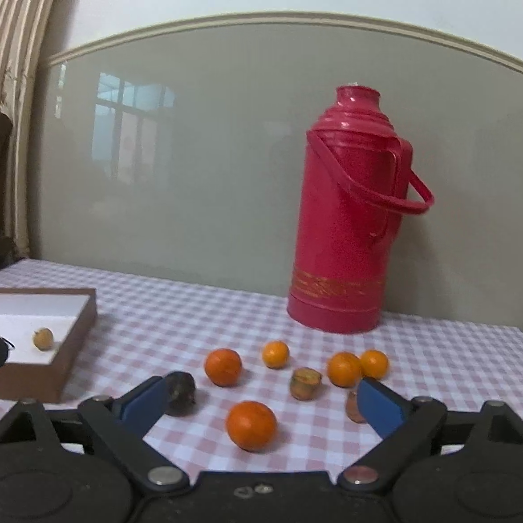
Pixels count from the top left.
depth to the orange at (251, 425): 243mm
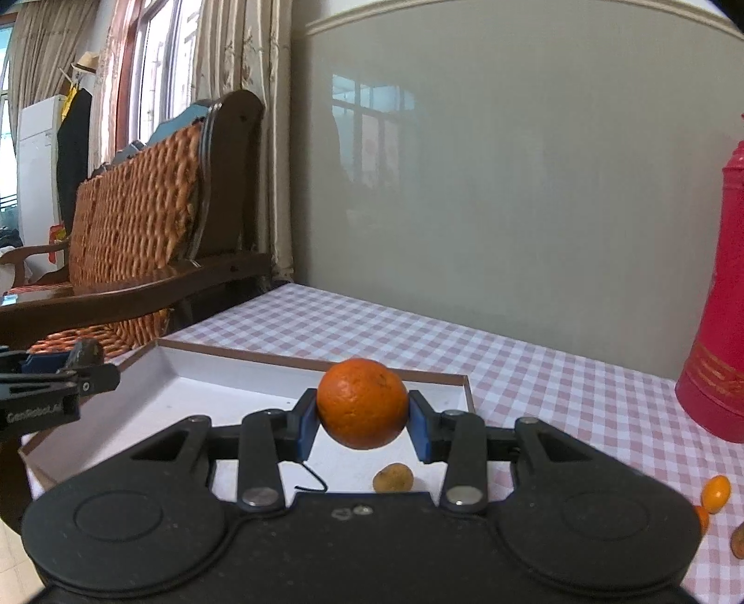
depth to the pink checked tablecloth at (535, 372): 377mm
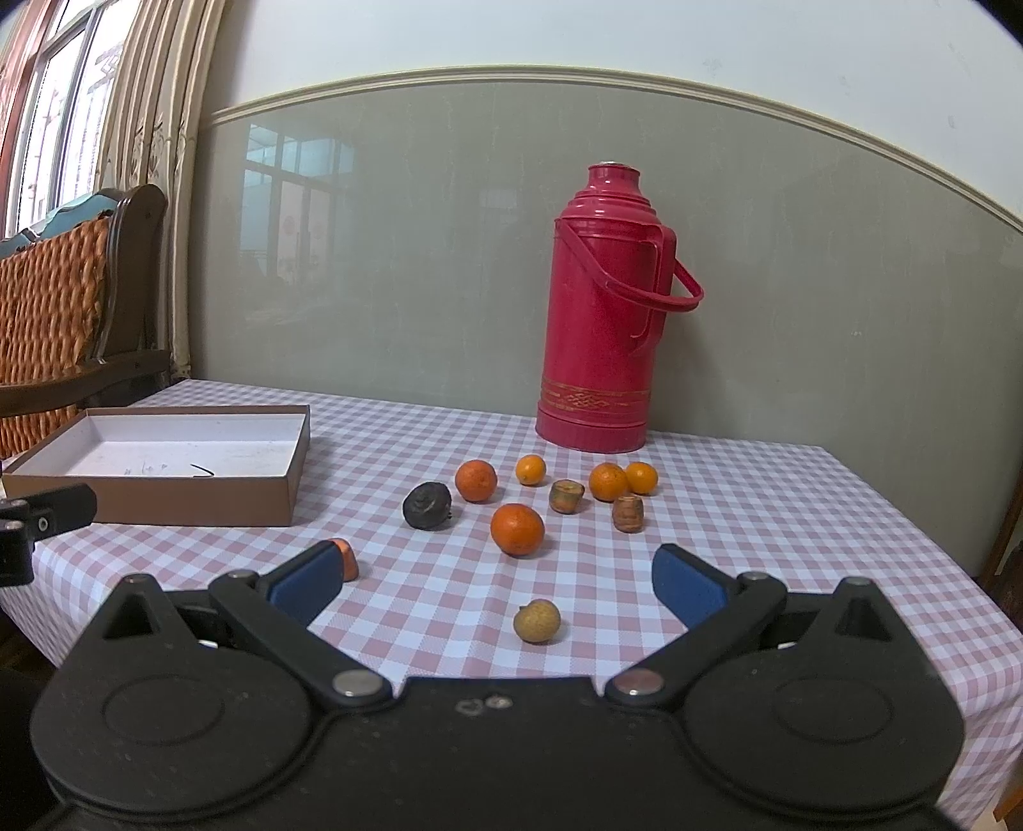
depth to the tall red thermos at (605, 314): 545mm
